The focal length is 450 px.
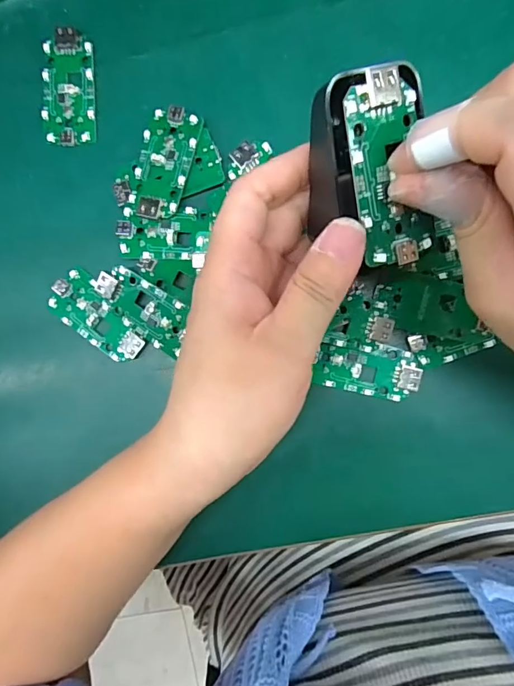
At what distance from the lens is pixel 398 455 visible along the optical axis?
25.8cm

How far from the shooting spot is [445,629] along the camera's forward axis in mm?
203

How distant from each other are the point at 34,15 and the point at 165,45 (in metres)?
0.081

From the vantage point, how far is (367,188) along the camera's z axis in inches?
6.13

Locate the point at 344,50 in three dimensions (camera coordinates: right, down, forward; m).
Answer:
(0.049, -0.163, 0.249)

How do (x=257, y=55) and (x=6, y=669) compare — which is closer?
(x=6, y=669)

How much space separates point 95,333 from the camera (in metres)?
0.264

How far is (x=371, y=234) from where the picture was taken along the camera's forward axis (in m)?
0.159

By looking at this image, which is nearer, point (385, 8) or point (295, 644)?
point (295, 644)

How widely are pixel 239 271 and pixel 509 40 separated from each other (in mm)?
213

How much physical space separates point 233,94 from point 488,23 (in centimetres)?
14.1

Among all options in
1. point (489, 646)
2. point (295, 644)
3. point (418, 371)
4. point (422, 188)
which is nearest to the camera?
point (422, 188)

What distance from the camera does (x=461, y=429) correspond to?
25.1cm

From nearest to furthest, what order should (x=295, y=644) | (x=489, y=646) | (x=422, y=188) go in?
(x=422, y=188) < (x=489, y=646) < (x=295, y=644)

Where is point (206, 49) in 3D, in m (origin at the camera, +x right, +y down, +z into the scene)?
(-0.029, -0.167, 0.254)

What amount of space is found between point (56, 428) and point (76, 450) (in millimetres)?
18

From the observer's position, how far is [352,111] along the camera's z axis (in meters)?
0.148

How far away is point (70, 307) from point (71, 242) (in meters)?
0.039

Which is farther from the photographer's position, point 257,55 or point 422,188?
point 257,55

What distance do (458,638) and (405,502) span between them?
7.8cm

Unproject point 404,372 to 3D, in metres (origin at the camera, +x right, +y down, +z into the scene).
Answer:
(0.081, 0.016, 0.245)

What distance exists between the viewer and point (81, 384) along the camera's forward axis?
0.866 ft

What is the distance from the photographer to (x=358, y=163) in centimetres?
15.3
